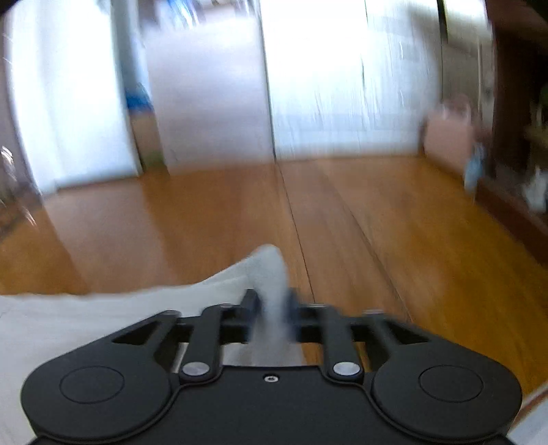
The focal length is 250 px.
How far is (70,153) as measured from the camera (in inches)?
39.61

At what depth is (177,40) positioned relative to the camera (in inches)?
26.36

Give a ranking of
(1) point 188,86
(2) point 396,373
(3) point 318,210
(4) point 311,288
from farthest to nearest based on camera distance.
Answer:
(1) point 188,86 > (3) point 318,210 > (4) point 311,288 > (2) point 396,373

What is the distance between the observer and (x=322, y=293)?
388 millimetres

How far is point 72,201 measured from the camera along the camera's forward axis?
0.874 metres

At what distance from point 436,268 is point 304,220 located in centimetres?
30.1

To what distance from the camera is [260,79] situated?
2.581 ft

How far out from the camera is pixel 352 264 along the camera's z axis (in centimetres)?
43.4

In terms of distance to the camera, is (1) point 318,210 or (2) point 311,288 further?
(1) point 318,210

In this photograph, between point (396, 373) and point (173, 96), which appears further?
point (173, 96)

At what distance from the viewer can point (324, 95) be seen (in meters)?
0.834

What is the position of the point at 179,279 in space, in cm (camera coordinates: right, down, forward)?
(-15.8, 7.5, 44.1)

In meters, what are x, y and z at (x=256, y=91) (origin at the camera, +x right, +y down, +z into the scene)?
(-0.040, -0.519, 0.812)

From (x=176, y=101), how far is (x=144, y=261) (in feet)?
2.123

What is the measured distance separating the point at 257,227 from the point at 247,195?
0.567 ft

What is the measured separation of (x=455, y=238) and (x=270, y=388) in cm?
57.6

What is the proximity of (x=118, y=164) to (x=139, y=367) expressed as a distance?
121.4cm

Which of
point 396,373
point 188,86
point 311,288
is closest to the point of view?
point 396,373

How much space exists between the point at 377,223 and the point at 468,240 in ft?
0.739

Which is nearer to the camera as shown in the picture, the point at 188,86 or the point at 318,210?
the point at 318,210

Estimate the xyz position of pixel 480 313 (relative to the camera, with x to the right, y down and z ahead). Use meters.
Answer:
(0.343, 0.123, 0.295)

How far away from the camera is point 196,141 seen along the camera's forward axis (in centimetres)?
91.4

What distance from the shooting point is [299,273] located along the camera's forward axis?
0.430m
